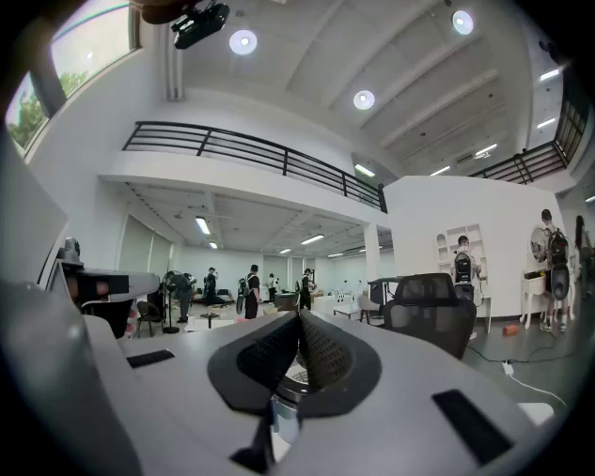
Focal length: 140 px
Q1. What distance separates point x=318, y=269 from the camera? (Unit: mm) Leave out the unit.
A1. 7420

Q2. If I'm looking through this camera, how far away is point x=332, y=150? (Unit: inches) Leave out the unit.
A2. 152.2

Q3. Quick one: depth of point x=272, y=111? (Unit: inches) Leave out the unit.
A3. 118.7

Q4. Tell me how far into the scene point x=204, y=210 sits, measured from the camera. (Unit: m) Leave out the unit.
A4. 2.992

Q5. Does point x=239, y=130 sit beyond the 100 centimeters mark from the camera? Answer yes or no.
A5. Yes

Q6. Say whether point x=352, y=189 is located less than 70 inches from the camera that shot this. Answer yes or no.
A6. No

